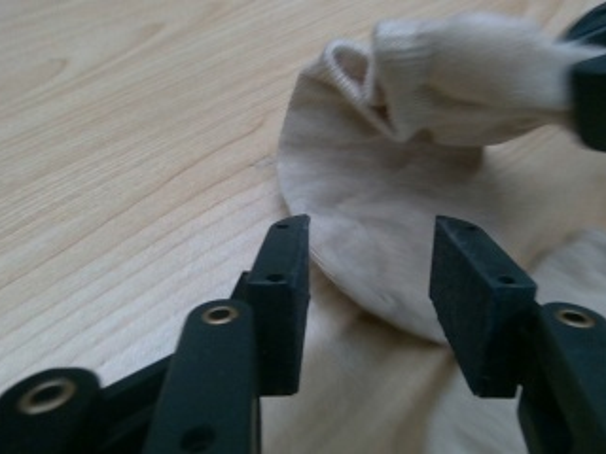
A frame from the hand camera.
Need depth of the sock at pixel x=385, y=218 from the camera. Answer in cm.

about 13.9 centimeters

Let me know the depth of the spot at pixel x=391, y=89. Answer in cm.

about 10.2 centimeters

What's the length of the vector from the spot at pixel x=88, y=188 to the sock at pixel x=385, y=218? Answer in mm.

about 112 millimeters

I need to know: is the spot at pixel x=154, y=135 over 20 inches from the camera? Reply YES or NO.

NO

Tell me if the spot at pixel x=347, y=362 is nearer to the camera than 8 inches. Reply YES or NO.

YES

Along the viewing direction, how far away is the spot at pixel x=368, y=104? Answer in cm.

about 9.6 centimeters

